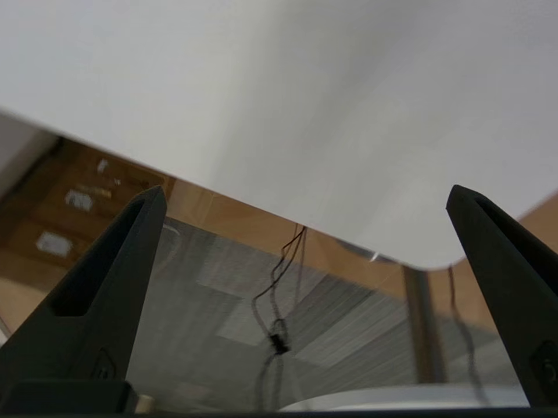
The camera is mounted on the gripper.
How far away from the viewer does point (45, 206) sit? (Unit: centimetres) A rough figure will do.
about 91 centimetres
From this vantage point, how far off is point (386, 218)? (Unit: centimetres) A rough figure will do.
about 31 centimetres
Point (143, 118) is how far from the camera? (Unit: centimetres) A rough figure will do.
about 28 centimetres
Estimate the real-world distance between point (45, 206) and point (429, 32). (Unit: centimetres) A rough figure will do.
about 97 centimetres
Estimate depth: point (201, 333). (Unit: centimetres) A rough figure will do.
about 202 centimetres
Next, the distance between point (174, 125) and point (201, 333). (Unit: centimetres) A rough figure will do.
about 192 centimetres
